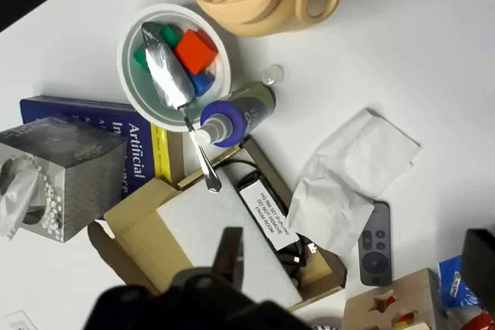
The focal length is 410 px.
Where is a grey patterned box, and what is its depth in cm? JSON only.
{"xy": [75, 153], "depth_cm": 50.2}
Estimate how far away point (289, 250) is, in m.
0.599
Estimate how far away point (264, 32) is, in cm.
41.9
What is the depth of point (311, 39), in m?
0.511
